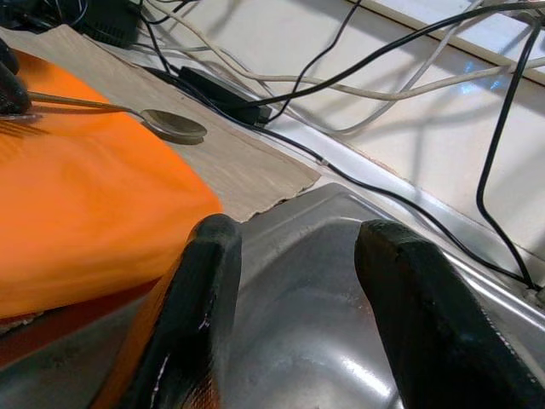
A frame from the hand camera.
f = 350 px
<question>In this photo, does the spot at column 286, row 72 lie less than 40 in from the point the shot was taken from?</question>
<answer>yes</answer>
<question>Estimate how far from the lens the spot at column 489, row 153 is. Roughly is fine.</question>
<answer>~13 in</answer>
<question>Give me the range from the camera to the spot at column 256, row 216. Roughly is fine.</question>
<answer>~9 in</answer>
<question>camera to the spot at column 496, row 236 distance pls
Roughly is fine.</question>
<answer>~16 in</answer>
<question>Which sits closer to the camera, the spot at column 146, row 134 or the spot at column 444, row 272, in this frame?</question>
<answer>the spot at column 444, row 272</answer>
